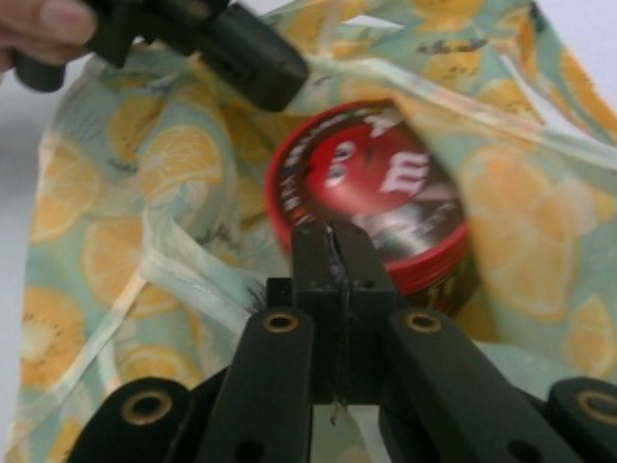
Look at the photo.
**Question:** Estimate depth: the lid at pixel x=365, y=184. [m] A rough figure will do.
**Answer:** 0.12 metres

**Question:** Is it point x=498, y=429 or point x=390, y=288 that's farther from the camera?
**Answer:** point x=390, y=288

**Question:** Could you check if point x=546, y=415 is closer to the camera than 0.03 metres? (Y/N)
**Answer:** N

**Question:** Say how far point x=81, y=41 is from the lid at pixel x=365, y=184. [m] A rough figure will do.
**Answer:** 0.13 metres

